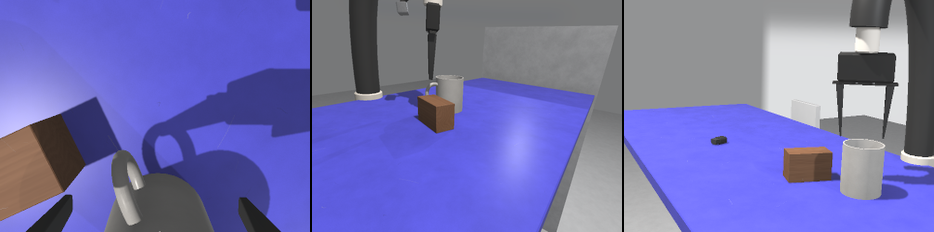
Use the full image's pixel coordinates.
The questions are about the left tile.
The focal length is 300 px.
What is the distance between the camera and the mug at (157, 218)? Answer in inches. Answer: 7.0 in
If I'm looking through this camera, how far away is point (39, 169)? Answer in inches. Answer: 7.7 in
In this photo, does point (23, 89) lie less than 20 in from the point the shot was taken from? Reply YES or NO. Answer: YES
Which is closer to where the photo was taken from, point (74, 130) or point (150, 196)? Answer: point (150, 196)
How far away from the viewer does point (33, 36) sit? Answer in inches. Answer: 9.8 in
please estimate depth for point (279, 136)
Answer in inches. Answer: 10.2 in
